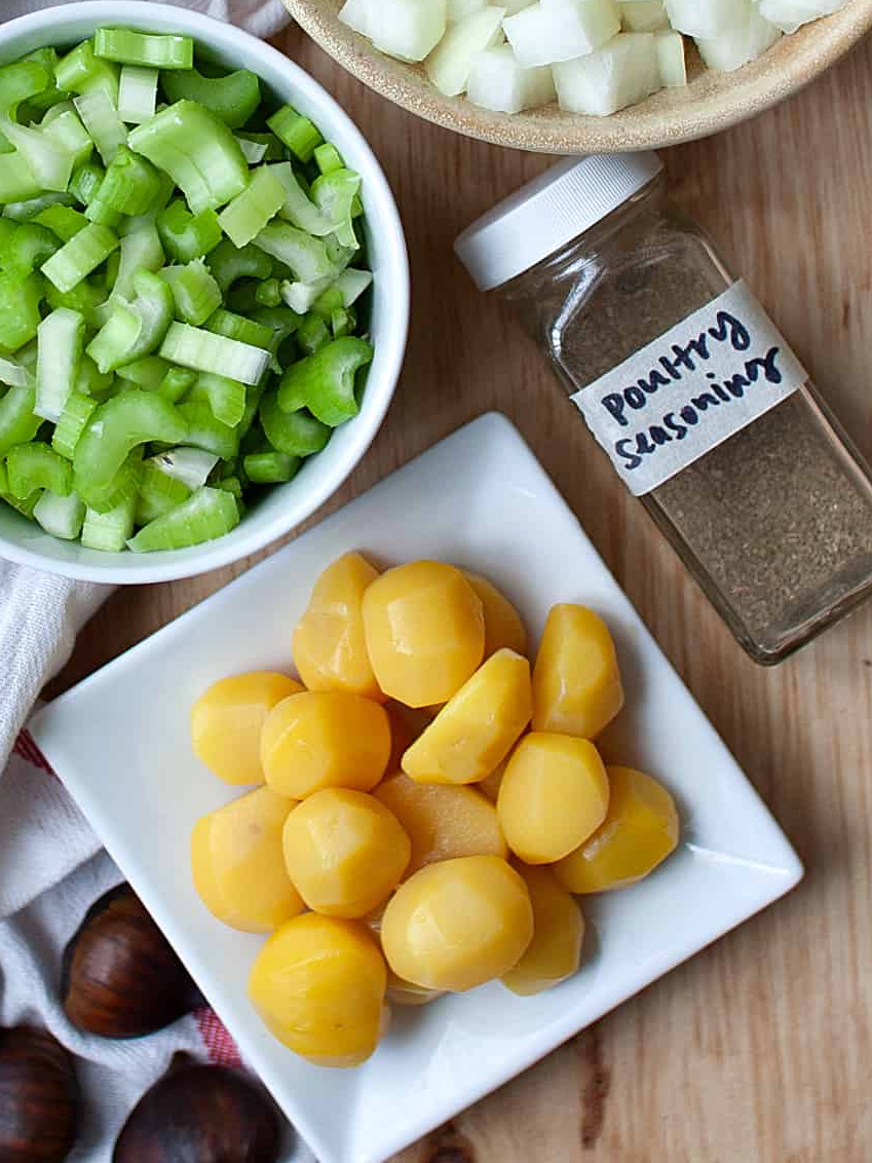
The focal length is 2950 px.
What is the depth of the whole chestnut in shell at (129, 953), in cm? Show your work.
Edges: (93, 904), (171, 1024)
True size ≈ 3.0 cm
Apparent size = √((171 - 93)² + (1024 - 904)²) = 143 px
Distance = focal length · true size / apparent size = 2950 · 3.0 / 143 = 61.9 cm
